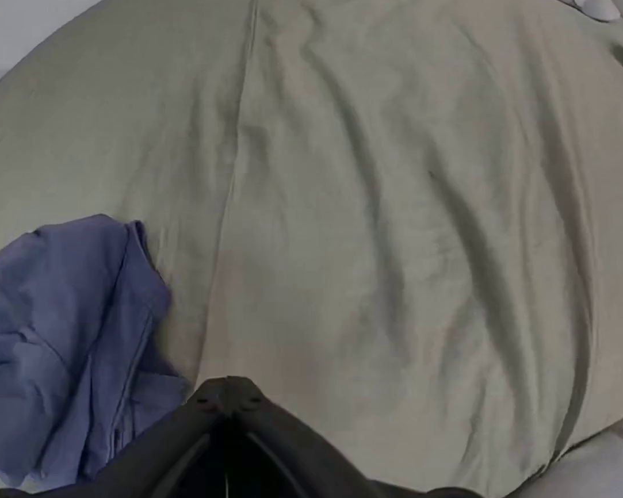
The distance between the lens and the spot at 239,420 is seven centimetres.
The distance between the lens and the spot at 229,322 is seventeen centimetres.
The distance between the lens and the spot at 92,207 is twenty-four centimetres.
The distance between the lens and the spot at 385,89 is twenty-three centimetres.
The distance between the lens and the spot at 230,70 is twenty-eight centimetres.
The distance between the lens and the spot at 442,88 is twenty-three centimetres.
